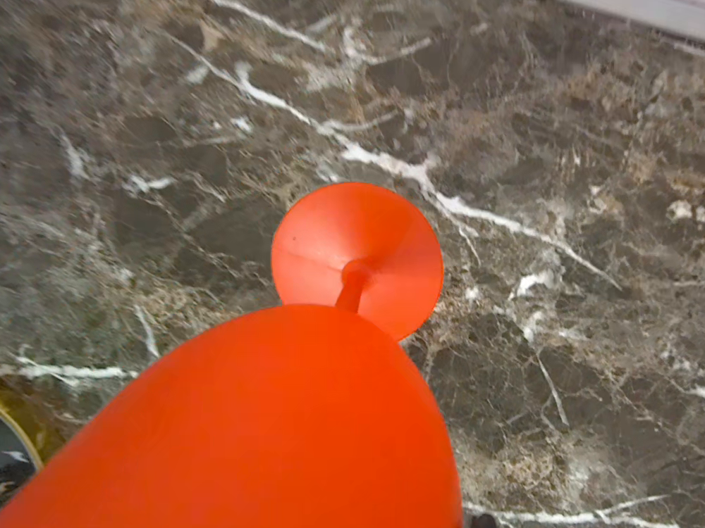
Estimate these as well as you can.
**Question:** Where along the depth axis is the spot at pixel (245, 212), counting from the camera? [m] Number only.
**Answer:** 0.328

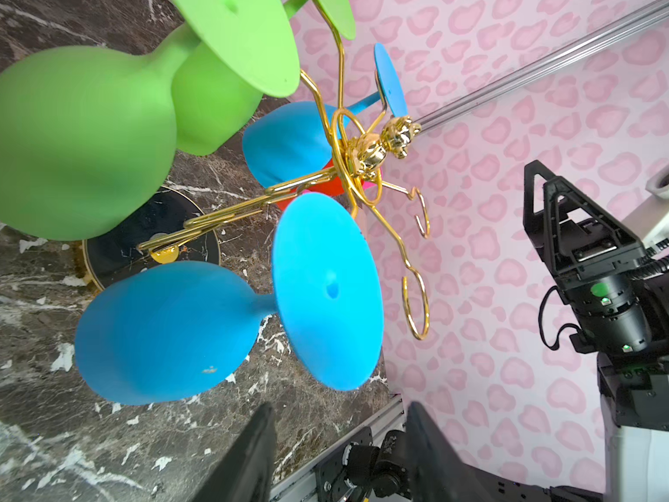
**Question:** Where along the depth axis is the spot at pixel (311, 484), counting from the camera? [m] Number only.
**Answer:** 0.486

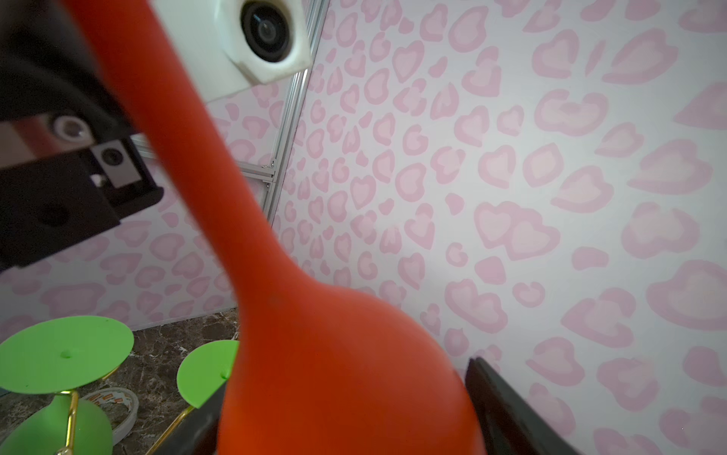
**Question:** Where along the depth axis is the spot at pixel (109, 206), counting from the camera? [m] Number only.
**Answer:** 0.089

